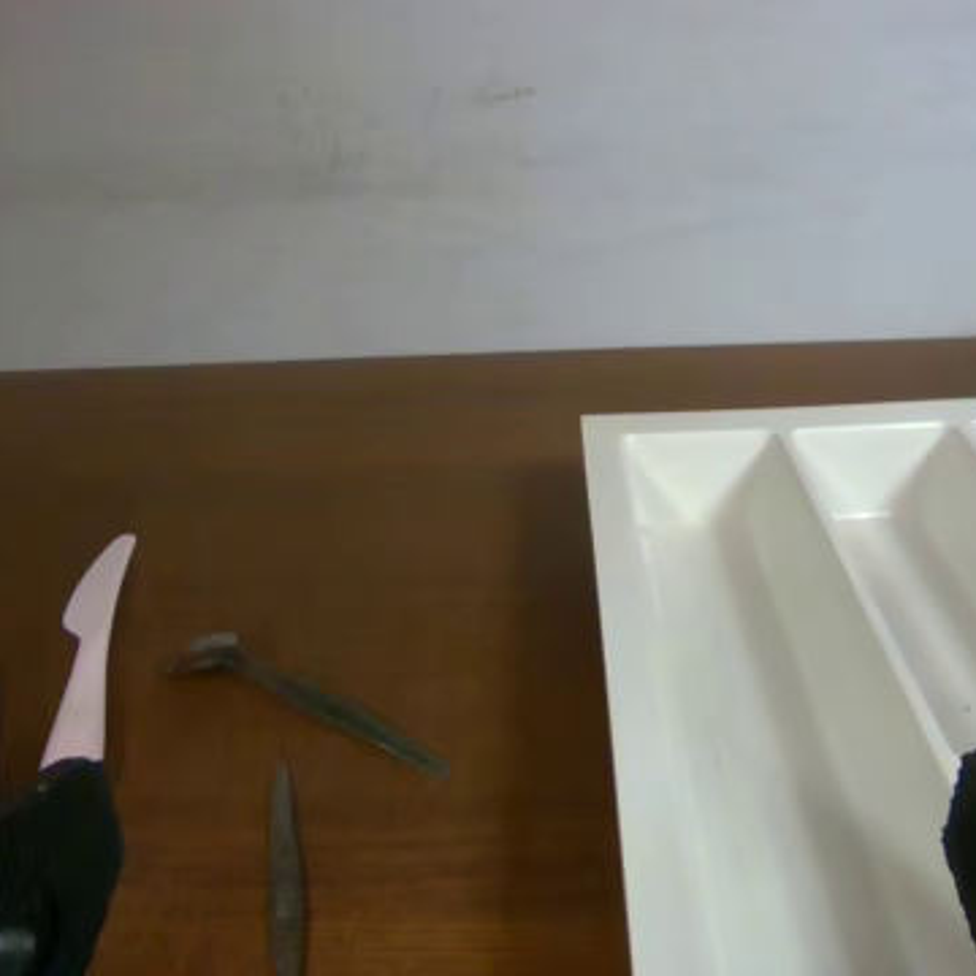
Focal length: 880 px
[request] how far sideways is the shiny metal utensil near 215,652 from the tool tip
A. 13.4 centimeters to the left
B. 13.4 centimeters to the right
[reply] A. 13.4 centimeters to the left
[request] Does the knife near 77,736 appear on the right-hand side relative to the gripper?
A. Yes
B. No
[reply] B. No
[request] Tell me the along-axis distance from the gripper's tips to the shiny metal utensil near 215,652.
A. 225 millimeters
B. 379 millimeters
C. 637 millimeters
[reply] A. 225 millimeters
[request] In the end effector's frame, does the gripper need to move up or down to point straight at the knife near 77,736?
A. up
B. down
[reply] B. down
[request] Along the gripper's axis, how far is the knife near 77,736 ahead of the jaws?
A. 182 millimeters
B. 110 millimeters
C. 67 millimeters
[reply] A. 182 millimeters
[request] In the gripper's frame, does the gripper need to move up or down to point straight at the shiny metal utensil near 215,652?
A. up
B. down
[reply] B. down
